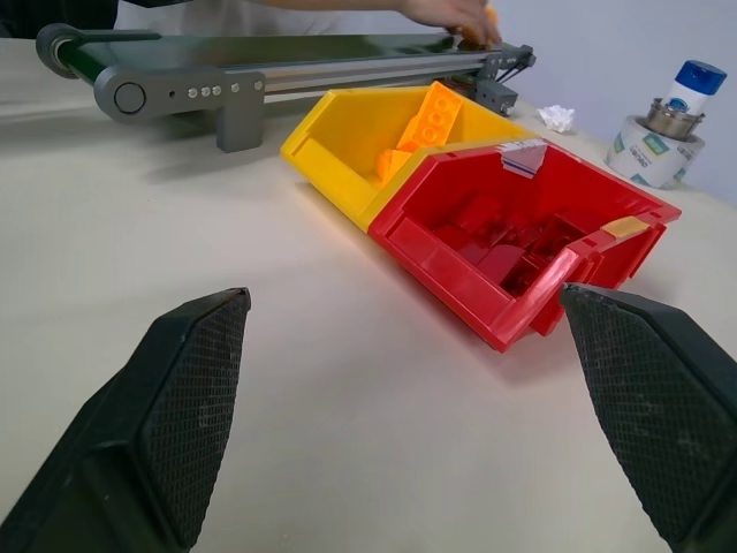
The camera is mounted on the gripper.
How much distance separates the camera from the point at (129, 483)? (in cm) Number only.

5.8

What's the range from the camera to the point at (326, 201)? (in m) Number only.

0.358

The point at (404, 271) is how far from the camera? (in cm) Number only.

30.8

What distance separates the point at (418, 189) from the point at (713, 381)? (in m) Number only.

0.231

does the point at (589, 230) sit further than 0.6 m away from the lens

No.

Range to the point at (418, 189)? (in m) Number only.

0.283

